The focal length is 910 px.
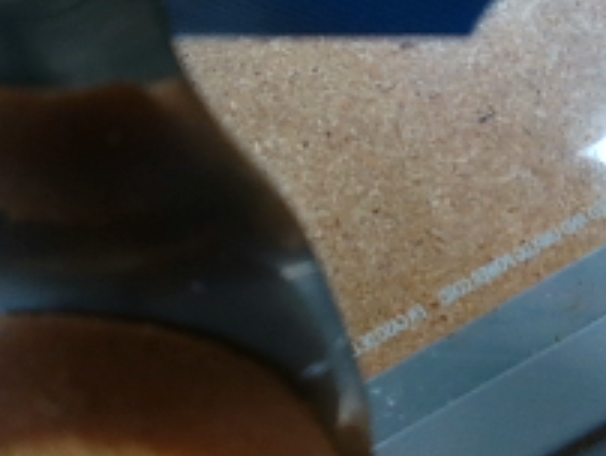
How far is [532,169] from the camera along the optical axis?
0.22 meters

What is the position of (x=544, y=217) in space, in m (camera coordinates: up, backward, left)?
(0.003, -0.216, -0.056)

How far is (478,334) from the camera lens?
14.8 cm

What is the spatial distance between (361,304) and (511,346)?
0.236 ft

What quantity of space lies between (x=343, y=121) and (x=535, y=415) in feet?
0.31

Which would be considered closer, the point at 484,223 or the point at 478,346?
the point at 478,346

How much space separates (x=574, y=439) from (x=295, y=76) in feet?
0.36

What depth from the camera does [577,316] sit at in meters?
0.15

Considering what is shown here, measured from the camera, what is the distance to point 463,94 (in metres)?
0.22

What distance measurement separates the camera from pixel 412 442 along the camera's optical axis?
0.477ft

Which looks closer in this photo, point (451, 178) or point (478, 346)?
point (478, 346)

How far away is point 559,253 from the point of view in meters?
0.22

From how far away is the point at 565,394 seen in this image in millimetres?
143

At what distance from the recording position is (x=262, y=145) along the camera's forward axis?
21.7cm

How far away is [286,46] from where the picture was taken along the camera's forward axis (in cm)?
21.6

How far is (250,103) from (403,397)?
0.09 metres

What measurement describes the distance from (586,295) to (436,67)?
0.278 feet

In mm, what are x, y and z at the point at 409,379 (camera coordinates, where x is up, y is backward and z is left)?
(-24, -148, -17)

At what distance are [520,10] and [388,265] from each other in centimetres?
6.7

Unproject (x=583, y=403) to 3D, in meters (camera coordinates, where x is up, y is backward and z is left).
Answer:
(-0.026, -0.143, -0.042)
